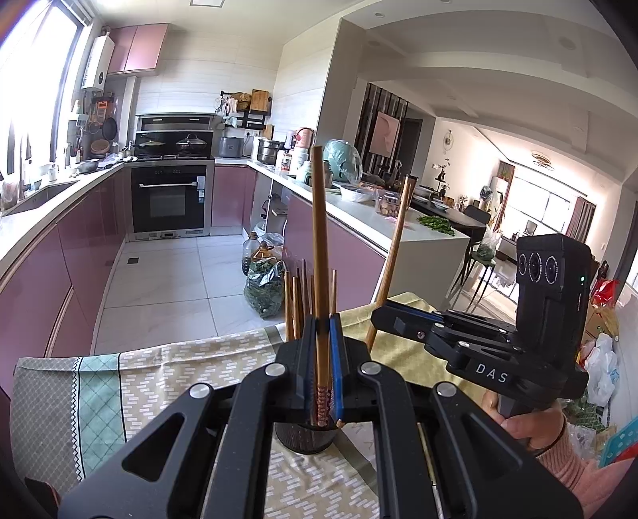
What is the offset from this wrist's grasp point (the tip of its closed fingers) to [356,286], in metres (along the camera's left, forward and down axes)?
(-0.143, 0.838, 0.077)

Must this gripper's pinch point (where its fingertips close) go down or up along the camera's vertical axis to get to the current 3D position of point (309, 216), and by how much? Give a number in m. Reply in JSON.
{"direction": "up", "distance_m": 0.254}

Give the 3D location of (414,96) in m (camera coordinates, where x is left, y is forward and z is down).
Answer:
(-1.604, 3.295, -2.772)

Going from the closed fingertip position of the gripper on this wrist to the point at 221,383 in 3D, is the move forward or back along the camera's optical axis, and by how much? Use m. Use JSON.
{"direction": "forward", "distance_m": 0.181}

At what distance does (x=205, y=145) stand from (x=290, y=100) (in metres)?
0.952

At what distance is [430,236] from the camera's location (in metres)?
0.923

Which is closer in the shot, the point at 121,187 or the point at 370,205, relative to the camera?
the point at 370,205

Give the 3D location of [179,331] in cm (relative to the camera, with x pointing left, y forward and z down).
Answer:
(82.8, 122.1, 42.5)

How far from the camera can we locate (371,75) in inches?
106.77

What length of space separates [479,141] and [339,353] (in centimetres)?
674.1

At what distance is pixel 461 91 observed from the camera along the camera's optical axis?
2.367m

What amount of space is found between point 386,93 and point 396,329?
4.180m

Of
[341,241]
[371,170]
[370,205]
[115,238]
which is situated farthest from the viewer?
[371,170]

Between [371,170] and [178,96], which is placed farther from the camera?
[371,170]

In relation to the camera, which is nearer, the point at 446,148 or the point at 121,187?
the point at 121,187

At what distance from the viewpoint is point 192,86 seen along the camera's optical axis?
1.902 m

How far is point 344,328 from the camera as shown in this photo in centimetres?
48.1

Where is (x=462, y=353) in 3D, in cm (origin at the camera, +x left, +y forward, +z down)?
(-8.0, 11.4, 5.3)

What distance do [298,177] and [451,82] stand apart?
259.7 centimetres

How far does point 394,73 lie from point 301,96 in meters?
1.549

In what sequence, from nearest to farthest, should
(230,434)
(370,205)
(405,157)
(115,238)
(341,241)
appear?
(230,434), (341,241), (370,205), (115,238), (405,157)

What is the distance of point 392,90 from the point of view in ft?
10.110

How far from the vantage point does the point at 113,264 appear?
1425mm

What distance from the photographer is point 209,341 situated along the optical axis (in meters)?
0.367

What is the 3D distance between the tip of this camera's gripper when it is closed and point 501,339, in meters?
0.139

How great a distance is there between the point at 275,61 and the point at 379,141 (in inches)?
79.04

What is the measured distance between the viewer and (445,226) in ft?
3.471
